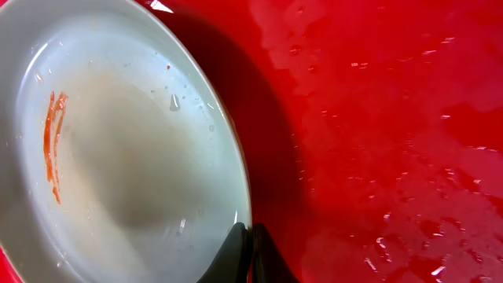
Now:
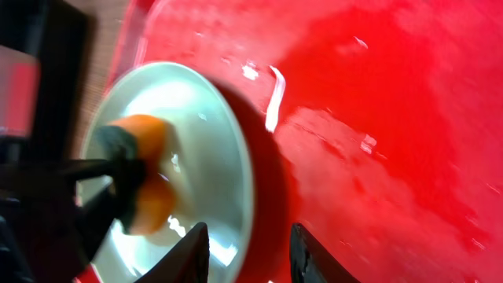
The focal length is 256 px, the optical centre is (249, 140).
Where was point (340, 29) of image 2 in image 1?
out of view
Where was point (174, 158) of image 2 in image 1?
moved
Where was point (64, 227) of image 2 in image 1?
moved
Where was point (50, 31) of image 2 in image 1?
out of view
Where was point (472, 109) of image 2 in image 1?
out of view
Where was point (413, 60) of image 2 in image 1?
out of view
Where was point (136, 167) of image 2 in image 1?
moved
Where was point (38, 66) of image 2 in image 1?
out of view
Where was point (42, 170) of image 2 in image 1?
moved
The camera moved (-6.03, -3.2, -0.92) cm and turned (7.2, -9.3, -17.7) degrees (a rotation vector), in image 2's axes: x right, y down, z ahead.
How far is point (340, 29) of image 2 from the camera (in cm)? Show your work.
In image 1: out of view, so can't triangulate
Depth ≈ 14.0 cm
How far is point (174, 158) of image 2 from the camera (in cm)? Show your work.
In image 1: it moved, so can't triangulate
Depth ≈ 19.2 cm
